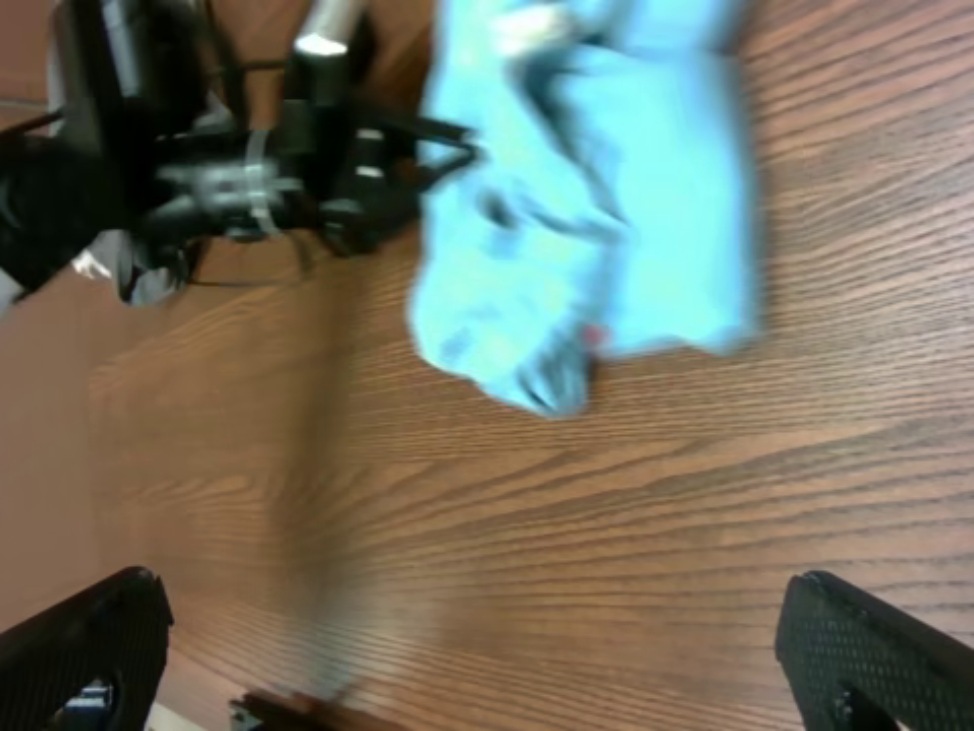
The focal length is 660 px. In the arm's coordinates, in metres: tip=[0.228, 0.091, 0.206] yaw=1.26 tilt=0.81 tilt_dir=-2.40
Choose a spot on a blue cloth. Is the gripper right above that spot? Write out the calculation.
Blue cloth: pixel (593, 226)
Spot straight below the gripper: (850, 428)
Gap right in the image: about -0.099 m
Gap up in the image: about 0.083 m
Image right, in the arm's axes = (cos(yaw), sin(yaw)) = (cos(1.26), sin(1.26)) = (0.306, 0.952)
Image up, in the arm's axes = (-sin(yaw), cos(yaw)) = (-0.952, 0.306)
Move = gap right * image right + gap up * image up = -0.099 * (0.306, 0.952) + 0.083 * (-0.952, 0.306) = (-0.109, -0.069) m
New position = tip + move = (0.228, 0.091) + (-0.109, -0.069) = (0.119, 0.022) m
Distance to move = sqrt((-0.109)^2 + (-0.069)^2) = 0.129 m
Lined up (within 0.02 m)? 0.129 >= 0.02, so no
